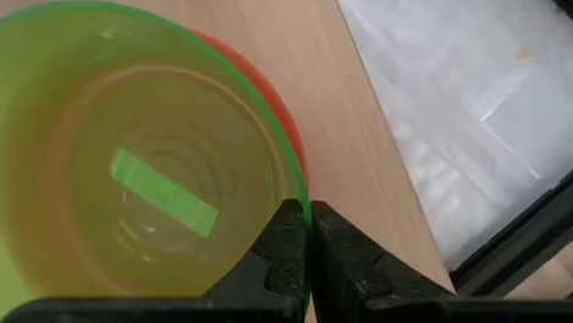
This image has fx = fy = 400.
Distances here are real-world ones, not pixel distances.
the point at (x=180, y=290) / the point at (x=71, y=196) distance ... 0.054 meters
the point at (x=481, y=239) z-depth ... 0.242 meters
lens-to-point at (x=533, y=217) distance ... 0.229 meters
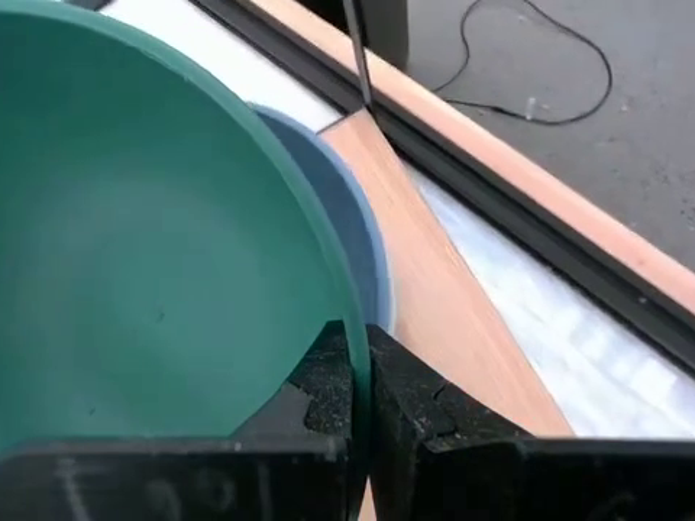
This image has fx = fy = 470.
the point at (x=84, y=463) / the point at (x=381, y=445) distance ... 0.055 meters
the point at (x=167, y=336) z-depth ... 0.138 meters
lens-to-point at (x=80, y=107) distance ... 0.109 meters
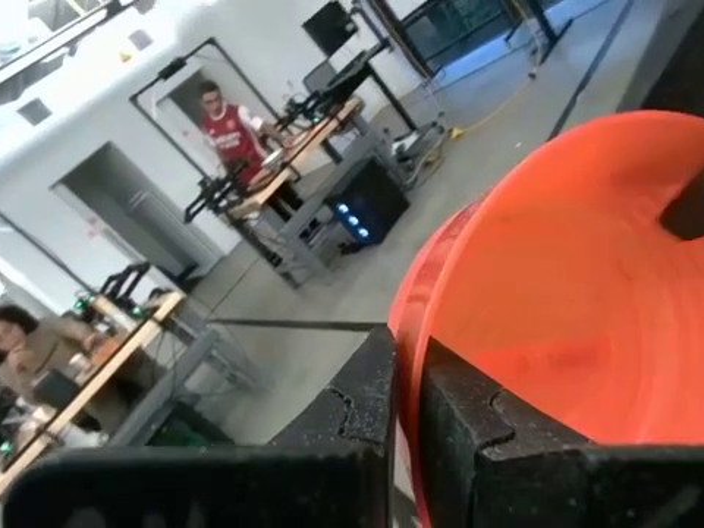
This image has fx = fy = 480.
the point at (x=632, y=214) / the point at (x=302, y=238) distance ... 3.297 meters
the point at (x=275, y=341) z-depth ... 3.269 meters
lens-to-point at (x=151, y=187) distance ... 5.143 meters
